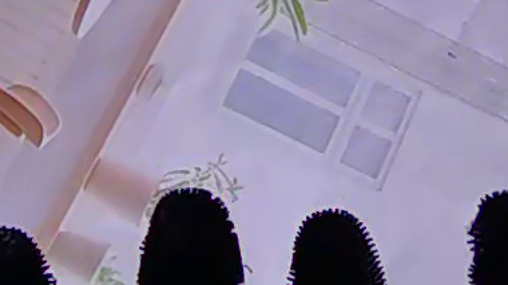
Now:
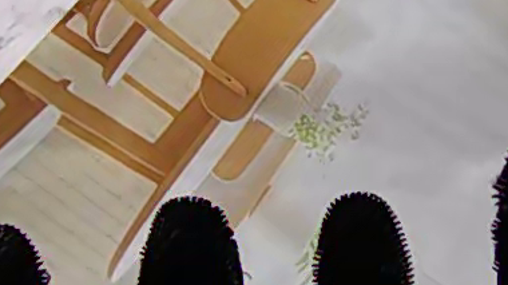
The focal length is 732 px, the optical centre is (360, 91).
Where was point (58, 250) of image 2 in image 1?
[19, 16]
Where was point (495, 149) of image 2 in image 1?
out of view
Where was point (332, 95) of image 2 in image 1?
out of view
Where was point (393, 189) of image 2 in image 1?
out of view
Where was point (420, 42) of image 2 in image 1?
out of view
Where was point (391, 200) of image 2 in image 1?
out of view
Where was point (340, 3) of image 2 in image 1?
out of view
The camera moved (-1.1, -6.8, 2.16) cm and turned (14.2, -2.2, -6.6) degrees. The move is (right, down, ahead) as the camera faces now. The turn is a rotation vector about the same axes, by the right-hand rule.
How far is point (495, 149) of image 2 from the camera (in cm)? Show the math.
Same point in image 1: out of view, so can't triangulate
Estimated depth: about 70.4 cm
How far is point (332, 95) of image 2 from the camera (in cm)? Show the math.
Same point in image 1: out of view, so can't triangulate
Estimated depth: about 67.4 cm
